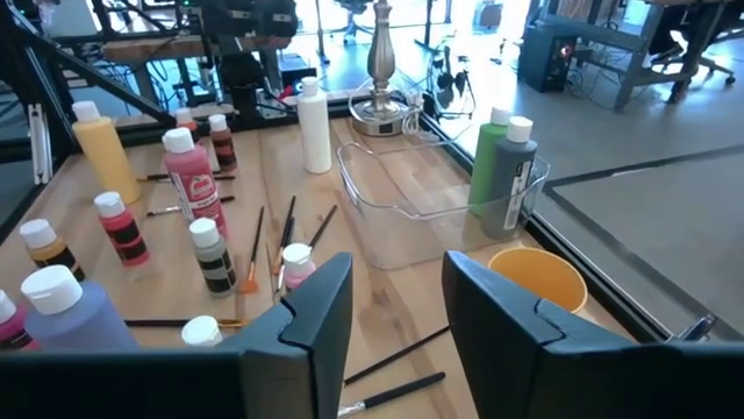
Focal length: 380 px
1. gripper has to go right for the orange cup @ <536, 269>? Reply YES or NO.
YES
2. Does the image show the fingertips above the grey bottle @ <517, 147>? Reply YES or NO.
NO.
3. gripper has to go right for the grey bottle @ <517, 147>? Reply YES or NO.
YES
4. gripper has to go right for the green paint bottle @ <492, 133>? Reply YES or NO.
YES
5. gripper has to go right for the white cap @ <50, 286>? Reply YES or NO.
NO
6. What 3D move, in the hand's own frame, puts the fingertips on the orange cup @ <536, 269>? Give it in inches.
Right by 5.7 inches, down by 4.9 inches, forward by 8.5 inches.
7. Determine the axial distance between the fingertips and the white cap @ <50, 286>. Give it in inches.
Roughly 4.6 inches.
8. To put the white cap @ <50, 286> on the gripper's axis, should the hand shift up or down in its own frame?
Down.
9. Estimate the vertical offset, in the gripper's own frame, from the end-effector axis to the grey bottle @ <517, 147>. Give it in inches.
Down by 1.4 inches.
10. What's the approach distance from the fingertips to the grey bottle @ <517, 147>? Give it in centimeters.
Roughly 35.2 centimeters.
